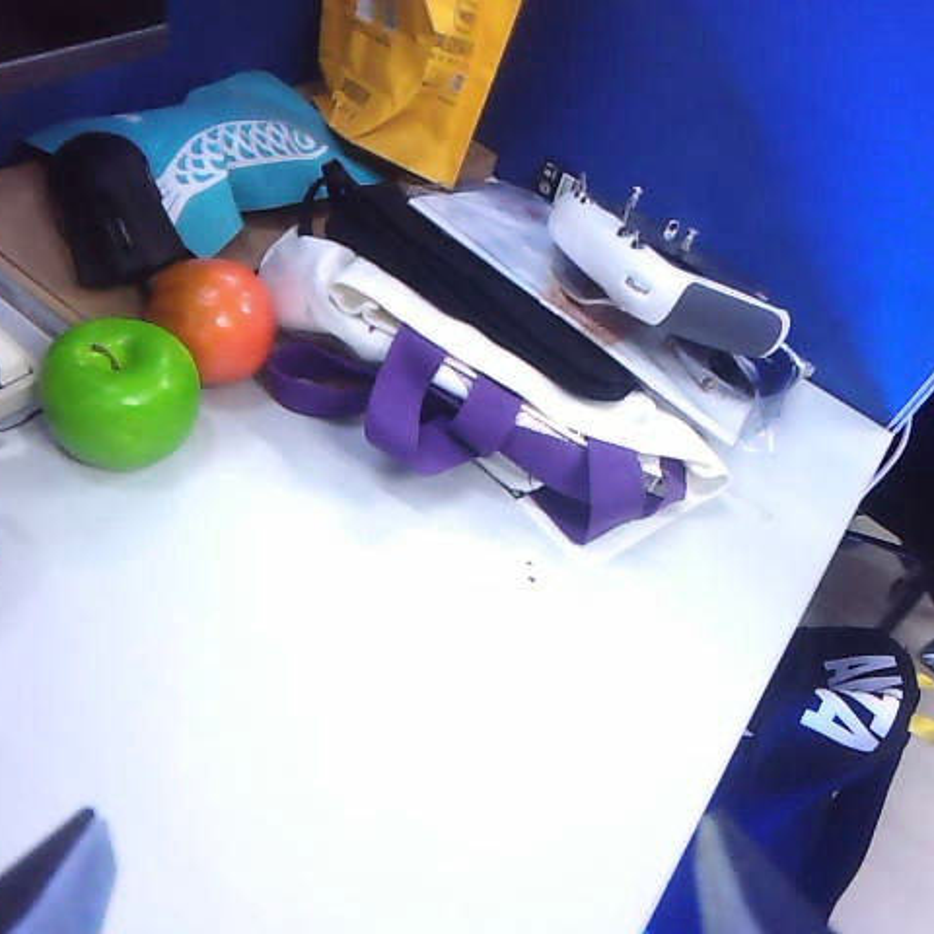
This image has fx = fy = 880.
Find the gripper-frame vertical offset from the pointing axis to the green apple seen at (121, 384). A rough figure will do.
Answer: Down: 10 cm
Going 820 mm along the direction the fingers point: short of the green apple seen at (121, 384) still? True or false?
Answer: False
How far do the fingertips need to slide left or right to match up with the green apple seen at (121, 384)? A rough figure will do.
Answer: Left: 18 cm
